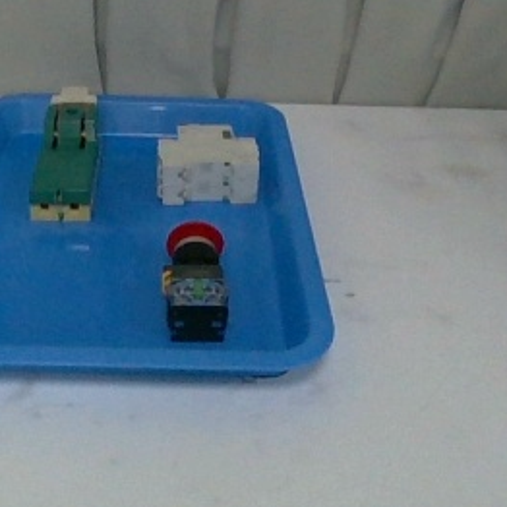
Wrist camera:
Estimate the distance from the camera to the white blocky component @ (208, 163).
1. 1779 mm
2. 1004 mm
3. 3150 mm
4. 567 mm
4.
The blue tray — depth?
1. 495 mm
2. 833 mm
1.
Before I pick it up, is the white blocky component @ (208, 163) wider than 44 mm?
1. No
2. Yes
2.
distance from the white blocky component @ (208, 163) to the blue tray @ (22, 291)?
1. 164 mm
2. 89 mm
1.
